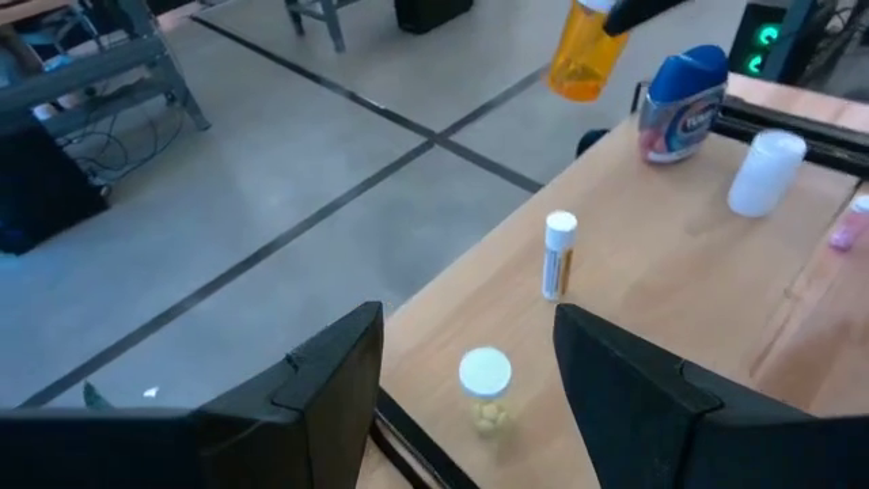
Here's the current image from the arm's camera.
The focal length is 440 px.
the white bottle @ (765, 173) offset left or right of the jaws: right 23 centimeters
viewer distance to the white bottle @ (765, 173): 32 centimeters
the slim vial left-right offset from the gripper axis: right 7 centimeters
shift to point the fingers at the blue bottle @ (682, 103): right 19 centimeters; up 4 centimeters
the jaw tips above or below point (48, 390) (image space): above
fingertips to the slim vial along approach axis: 17 centimeters
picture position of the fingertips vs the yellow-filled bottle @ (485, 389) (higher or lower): higher
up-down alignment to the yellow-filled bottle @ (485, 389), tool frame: down 8 centimeters
